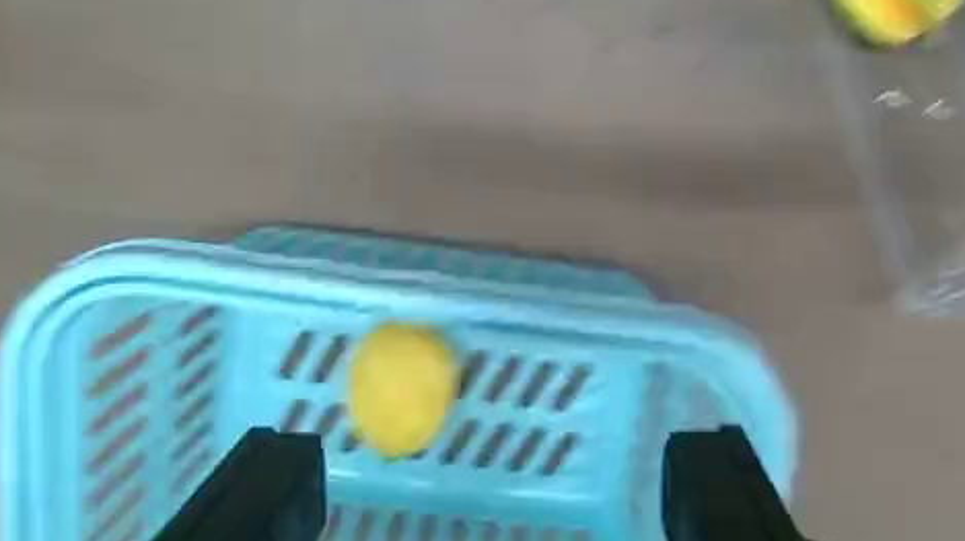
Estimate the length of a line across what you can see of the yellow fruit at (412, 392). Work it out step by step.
Physical span: about 6.1 cm
Endpoints: (348, 383), (454, 398)
Apparent span = sqrt((454 - 348)^2 + (398 - 383)^2) = 107 px
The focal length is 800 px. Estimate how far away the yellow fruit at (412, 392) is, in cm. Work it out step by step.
Depth = focal length * physical span / apparent span = 800 * 6.1 / 107 = 45.6 cm
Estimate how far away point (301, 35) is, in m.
0.463
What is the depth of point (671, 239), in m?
0.493
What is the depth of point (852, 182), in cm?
48.7
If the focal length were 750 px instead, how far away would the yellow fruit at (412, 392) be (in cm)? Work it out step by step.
Depth = focal length * physical span / apparent span = 750 * 6.1 / 107 = 42.8 cm
